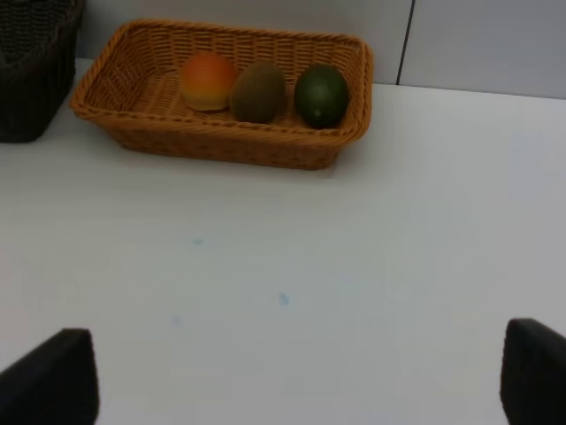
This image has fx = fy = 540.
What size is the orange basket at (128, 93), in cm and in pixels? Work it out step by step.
Actual span ~ 29.6 cm
Opposite edges: (80, 81), (370, 105)
Span in pixels = sqrt((370 - 80)**2 + (105 - 81)**2) = 291 px
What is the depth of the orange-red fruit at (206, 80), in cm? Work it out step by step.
Actual span ~ 6.6 cm
Opposite edges: (197, 110), (215, 53)
Span in pixels = sqrt((215 - 197)**2 + (110 - 53)**2) = 60 px
Depth = focal length * actual span / span in pixels = 540 * 6.6 / 60 = 59.4 cm
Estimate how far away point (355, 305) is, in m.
0.462
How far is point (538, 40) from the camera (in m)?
0.624
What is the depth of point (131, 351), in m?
0.425
